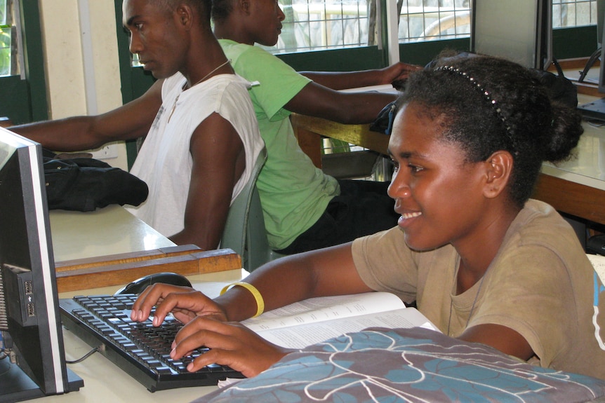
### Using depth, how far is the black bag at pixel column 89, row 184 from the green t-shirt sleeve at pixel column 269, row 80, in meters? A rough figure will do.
0.8

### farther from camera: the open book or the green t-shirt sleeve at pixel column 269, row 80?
green t-shirt sleeve

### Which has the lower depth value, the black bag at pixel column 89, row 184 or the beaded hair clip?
beaded hair clip

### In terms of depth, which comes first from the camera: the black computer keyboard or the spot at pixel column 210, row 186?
black computer keyboard

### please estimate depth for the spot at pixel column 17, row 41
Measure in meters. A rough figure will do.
4.0

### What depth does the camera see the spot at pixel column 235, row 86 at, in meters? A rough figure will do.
2.9

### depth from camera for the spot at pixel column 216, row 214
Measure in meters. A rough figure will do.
2.6

